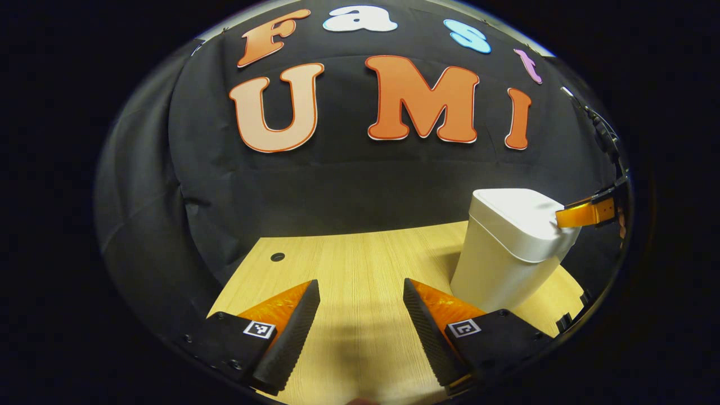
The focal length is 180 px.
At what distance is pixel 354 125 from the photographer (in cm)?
44.9

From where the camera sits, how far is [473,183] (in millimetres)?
564

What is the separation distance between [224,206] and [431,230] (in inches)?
30.03

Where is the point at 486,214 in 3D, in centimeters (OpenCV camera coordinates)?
(21.6, 1.5, 25.2)

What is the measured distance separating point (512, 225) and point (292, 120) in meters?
0.557

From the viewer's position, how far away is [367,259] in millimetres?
531

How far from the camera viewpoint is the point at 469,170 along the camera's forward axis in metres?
0.534

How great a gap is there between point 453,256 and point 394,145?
1.414 ft

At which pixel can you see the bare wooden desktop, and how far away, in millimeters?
[360, 264], 512 millimeters

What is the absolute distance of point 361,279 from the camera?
17.91 inches

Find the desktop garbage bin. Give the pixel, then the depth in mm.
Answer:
[506,264], 193 mm

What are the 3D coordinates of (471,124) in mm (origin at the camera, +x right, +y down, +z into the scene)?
(358, -299, 438)

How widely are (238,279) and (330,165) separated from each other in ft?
1.660

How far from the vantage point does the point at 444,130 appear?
456 millimetres

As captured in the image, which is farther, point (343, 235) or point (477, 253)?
point (343, 235)

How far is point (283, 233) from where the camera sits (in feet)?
2.098

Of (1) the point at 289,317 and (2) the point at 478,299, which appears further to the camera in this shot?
(2) the point at 478,299

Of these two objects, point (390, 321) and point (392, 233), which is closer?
point (390, 321)

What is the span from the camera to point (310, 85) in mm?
370
